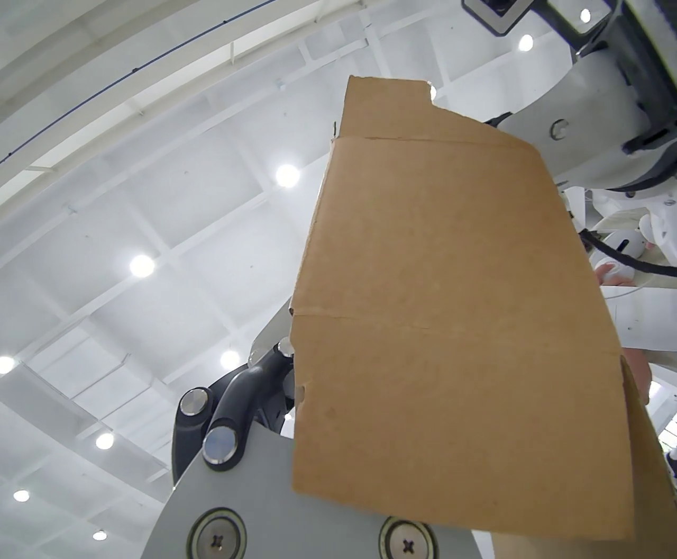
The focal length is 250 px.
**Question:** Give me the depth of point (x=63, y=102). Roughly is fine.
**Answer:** Looks like 253 centimeters.

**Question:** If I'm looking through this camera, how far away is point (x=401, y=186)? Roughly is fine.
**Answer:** Roughly 8 centimeters.

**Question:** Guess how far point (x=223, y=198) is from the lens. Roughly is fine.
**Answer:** Point (x=223, y=198) sits about 382 centimeters away.

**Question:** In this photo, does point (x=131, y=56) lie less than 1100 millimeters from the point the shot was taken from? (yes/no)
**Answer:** no

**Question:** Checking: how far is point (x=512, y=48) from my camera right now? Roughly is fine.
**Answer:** It's roughly 299 centimeters from the lens.

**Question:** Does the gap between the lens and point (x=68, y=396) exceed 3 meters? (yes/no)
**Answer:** yes

